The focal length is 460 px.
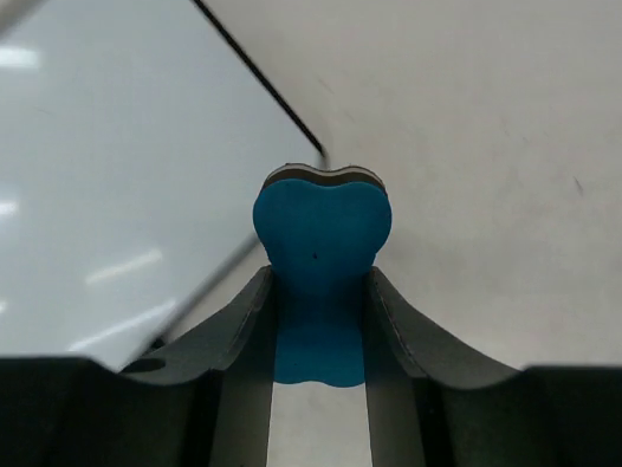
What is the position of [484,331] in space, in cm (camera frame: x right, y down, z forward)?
(13.5, 7.6, 35.6)

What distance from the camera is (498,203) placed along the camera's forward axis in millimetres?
376

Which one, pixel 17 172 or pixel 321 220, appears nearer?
pixel 321 220

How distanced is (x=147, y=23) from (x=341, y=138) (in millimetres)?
181

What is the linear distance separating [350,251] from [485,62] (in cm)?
34.2

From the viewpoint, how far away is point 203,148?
0.32 metres

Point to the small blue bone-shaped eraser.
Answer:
(321, 260)

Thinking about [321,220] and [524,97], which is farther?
[524,97]

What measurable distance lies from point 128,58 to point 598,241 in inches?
14.58

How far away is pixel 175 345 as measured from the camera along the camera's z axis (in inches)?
3.38

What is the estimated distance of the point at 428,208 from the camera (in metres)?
0.38

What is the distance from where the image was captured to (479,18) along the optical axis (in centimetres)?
41.1

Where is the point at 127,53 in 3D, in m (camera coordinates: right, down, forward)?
(-0.113, -0.110, 0.282)

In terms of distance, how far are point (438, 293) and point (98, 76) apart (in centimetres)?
28.5

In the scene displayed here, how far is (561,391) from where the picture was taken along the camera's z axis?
33mm

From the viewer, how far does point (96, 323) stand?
333mm

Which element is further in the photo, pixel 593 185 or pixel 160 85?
pixel 593 185

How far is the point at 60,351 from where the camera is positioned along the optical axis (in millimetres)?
330

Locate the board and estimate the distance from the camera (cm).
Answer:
[98,170], 30.4 cm
